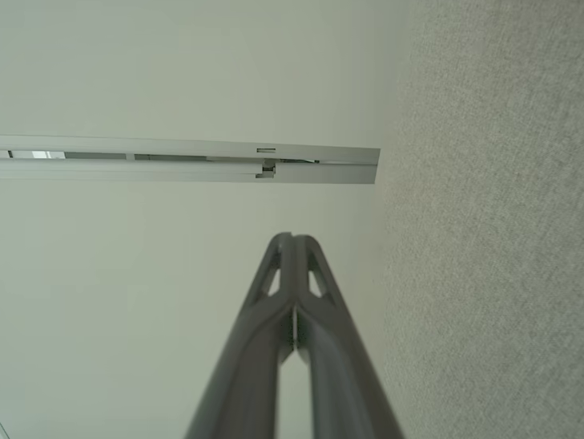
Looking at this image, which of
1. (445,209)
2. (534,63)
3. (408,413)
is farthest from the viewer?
(408,413)

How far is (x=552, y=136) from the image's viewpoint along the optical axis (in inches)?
6.73

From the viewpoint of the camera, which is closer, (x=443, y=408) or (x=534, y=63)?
(x=534, y=63)

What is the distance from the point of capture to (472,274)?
0.231m

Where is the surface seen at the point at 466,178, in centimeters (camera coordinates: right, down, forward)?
(10.4, -2.4, 23.9)

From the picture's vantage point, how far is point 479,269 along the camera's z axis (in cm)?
22.4

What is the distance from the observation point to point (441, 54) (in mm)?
273

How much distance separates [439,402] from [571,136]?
195mm

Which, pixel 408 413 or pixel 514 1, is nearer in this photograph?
pixel 514 1

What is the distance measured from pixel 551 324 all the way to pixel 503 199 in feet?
0.209

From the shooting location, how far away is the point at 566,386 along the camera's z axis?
0.539ft

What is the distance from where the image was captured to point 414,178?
0.318 meters

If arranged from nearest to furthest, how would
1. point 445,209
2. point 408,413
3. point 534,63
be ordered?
point 534,63 → point 445,209 → point 408,413

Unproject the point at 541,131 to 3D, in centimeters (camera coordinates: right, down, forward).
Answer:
(11.1, -3.9, 17.6)

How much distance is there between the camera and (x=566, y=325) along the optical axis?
16.4 cm

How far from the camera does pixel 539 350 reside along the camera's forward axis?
17.9cm

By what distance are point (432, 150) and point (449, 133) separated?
0.026 metres

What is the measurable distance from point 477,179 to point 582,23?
0.091 meters

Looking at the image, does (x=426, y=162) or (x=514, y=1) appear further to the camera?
(x=426, y=162)

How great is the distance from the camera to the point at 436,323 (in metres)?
0.277

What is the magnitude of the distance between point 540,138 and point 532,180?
0.76 inches

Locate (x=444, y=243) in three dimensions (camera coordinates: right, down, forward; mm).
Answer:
(101, 16, 265)

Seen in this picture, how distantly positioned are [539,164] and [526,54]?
0.054 metres
